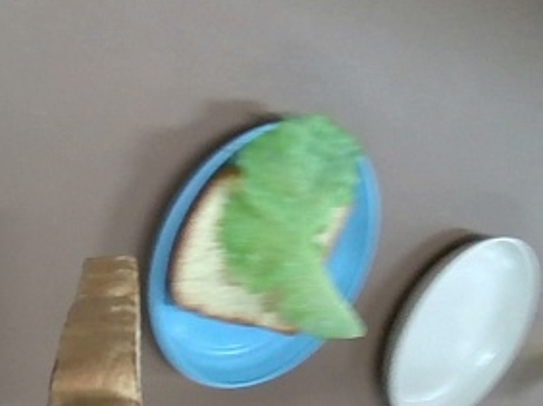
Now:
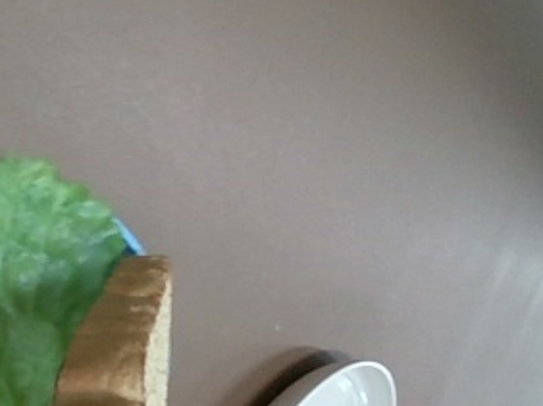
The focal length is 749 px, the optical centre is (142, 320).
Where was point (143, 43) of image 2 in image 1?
[366, 51]
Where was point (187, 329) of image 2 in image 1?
[387, 208]
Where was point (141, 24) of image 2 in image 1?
[366, 42]
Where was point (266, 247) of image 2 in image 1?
[437, 160]
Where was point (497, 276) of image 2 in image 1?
out of view
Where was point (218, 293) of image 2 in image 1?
[406, 187]
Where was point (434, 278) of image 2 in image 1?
out of view
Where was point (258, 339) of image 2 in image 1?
[432, 219]
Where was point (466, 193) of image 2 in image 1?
out of view
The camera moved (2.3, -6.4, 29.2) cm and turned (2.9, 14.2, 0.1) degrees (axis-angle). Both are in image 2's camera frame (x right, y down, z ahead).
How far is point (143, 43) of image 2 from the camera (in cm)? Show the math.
Match in image 1: (366, 51)
Lens distortion: small
With the camera's turn undone = (366, 51) rotated by (-2.9, -14.2, -0.1) degrees = (172, 103)
Parallax in y = 103 - 43 = 60 px
Pixels from centre = 103 - 320 = -217 px
Depth = (focal length × move down - pixels from centre × move ahead) / parallax = (749 × (-6.4) - (-217) × 29.2) / 60 = (-4793.6 - (-6336.4)) / 60 = 1542.8 / 60 = 25.7 cm
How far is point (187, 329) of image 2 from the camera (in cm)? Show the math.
Match in image 1: (387, 208)
Lens distortion: small
With the camera's turn undone = (387, 208) rotated by (-2.9, -14.2, -0.1) degrees = (192, 251)
Parallax in y = 251 - 329 = -78 px
Pixels from centre = 251 - 320 = -69 px
Depth = (focal length × move down - pixels from centre × move ahead) / parallax = (749 × (-6.4) - (-69) × 29.2) / (-78) = (-4793.6 - (-2014.8)) / (-78) = -2778.8 / (-78) = 35.6 cm
